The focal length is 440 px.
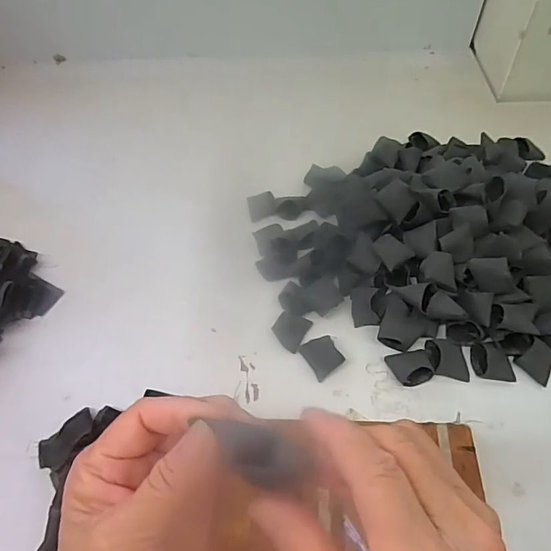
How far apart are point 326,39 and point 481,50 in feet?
1.01

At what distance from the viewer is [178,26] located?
0.84 meters

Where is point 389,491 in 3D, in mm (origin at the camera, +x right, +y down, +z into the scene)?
(38, 72, 146)

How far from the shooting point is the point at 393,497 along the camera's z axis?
14.5 centimetres

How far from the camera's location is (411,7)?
852 mm

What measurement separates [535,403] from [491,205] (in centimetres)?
20.6

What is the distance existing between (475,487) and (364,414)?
10.9cm

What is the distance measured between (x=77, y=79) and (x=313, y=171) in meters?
0.54

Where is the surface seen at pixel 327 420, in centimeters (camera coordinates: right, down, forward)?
(2.1, 5.8, 17.3)

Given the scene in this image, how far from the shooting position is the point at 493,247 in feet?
1.49

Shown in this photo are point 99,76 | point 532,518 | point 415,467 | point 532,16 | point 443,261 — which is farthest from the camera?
point 99,76

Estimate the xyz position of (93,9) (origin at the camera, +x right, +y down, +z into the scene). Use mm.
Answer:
(-332, -484, 796)

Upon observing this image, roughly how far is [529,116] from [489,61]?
0.13 m

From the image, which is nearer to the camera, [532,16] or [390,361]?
[390,361]

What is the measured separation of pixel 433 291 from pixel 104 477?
14.26 inches

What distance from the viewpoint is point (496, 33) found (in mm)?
708

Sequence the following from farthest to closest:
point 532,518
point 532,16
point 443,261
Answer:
point 532,16 > point 443,261 > point 532,518

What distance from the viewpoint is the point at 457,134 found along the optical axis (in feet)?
2.15

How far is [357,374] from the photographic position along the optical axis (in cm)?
44.6

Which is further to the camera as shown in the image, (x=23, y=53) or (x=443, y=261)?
(x=23, y=53)

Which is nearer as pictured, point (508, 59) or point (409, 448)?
point (409, 448)

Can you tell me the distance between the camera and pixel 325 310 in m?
0.48

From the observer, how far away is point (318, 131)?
654 millimetres
